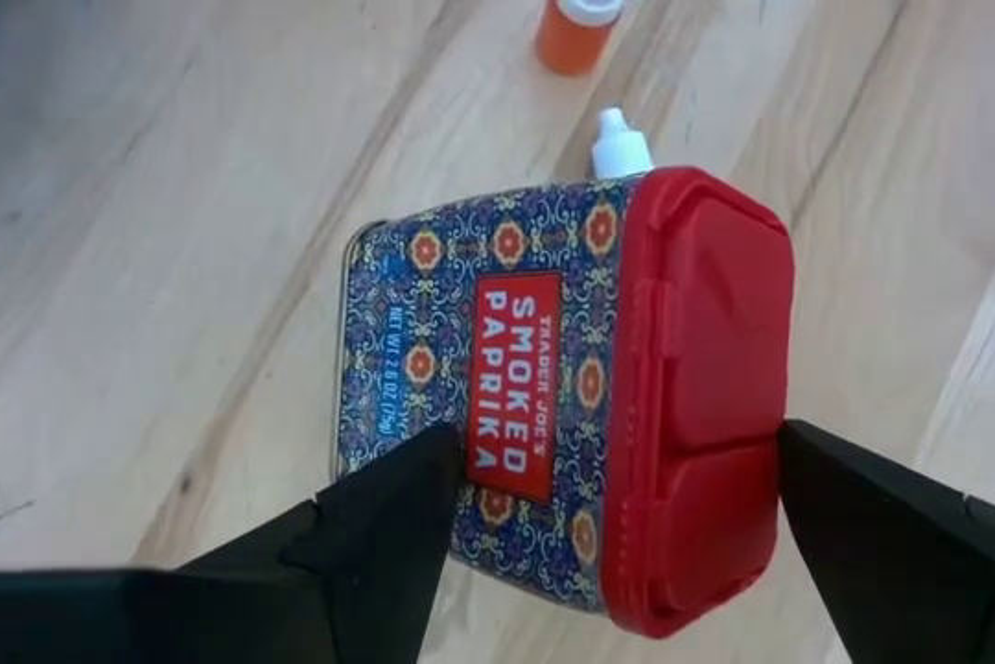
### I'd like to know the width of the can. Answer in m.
0.064

